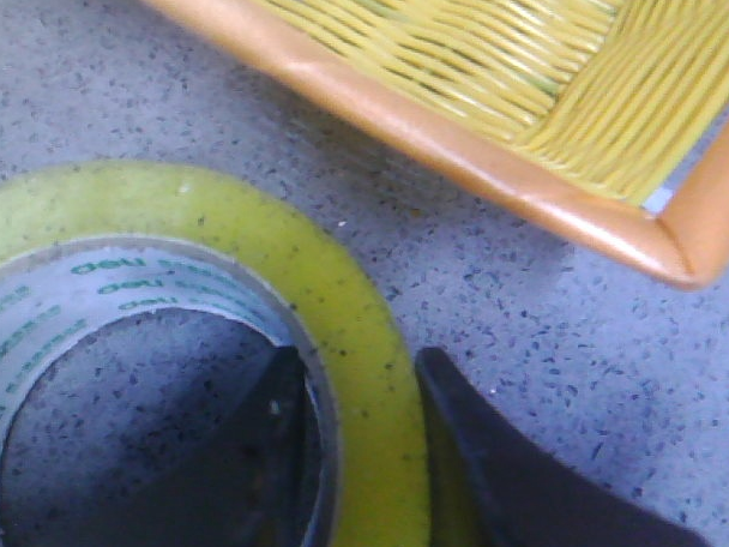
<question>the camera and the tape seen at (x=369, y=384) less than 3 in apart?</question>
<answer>nope</answer>
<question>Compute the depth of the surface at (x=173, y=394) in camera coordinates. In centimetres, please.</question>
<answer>I'd say 14.8 cm.</answer>
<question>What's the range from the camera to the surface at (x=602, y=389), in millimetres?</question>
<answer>Approximately 159 mm.</answer>
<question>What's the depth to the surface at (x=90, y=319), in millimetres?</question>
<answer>That's 143 mm.</answer>
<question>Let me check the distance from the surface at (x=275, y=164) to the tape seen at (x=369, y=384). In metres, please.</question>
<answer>It comes to 0.089 m.</answer>
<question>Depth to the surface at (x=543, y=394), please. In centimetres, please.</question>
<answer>Depth: 15.7 cm.</answer>
